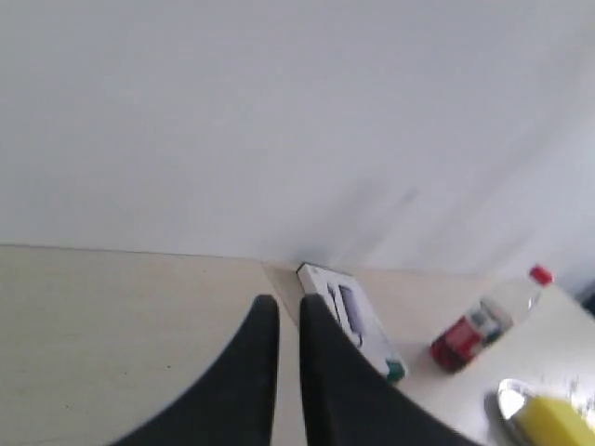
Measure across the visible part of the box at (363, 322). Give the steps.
Actual size ≈ 20.5 cm
Opposite edges: (311, 264), (407, 370)
Size in pixels = √((407 - 311)² + (370 - 264)²) = 143 px
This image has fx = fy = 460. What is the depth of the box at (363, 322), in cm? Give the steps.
Depth = focal length · actual size / size in pixels = 460 · 20.5 / 143 = 65.9 cm
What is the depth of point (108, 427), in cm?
37.9
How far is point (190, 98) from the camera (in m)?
0.455
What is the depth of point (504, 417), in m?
0.696
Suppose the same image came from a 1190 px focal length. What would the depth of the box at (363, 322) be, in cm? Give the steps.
Depth = focal length · actual size / size in pixels = 1190 · 20.5 / 143 = 170.6 cm
